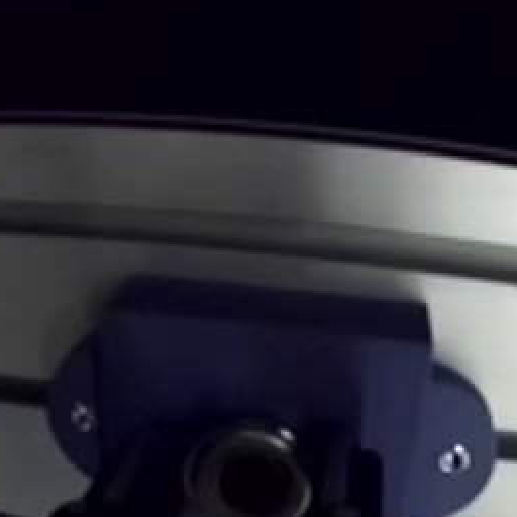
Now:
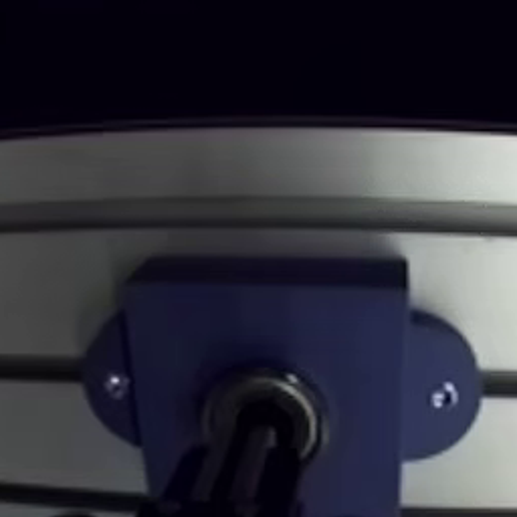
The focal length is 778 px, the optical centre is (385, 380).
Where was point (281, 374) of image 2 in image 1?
[275, 429]
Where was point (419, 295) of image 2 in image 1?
[438, 346]
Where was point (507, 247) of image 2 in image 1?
out of view
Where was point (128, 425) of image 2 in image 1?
[95, 462]
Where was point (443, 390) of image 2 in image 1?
[453, 452]
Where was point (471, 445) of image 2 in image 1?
[475, 510]
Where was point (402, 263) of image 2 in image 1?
[422, 308]
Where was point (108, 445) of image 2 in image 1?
[71, 477]
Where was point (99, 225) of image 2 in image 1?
[79, 232]
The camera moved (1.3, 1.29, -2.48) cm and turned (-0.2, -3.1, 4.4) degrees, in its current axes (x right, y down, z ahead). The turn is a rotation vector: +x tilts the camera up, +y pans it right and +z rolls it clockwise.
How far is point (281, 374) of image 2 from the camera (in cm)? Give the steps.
In image 1: (275, 429)
Lens distortion: small
Without the rotation = (275, 429) rotated by (0.2, 3.1, -4.4) degrees = (322, 433)
Shift in y = 433 - 374 = 59 px
Pixels from centre = 433 - 380 = 53 px
Depth = (focal length × move down - pixels from centre × move ahead) / shift = (778 × 1.29 - 53 × (-2.48)) / 59 = (1003.62 - (-131.44)) / 59 = 1135.06 / 59 = 19.2 cm
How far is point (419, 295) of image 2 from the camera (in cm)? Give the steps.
In image 1: (438, 346)
Lens distortion: small
Without the rotation = (438, 346) rotated by (0.2, 3.1, -4.4) degrees = (478, 337)
Shift in x = 478 - 419 = 59 px
Pixels from centre = 478 - 385 = 93 px
Depth = (focal length × move right - pixels from centre × move ahead) / shift = (778 × 1.3 - 93 × (-2.48)) / 59 = (1011.4 - (-230.64)) / 59 = 1242.04 / 59 = 21.1 cm
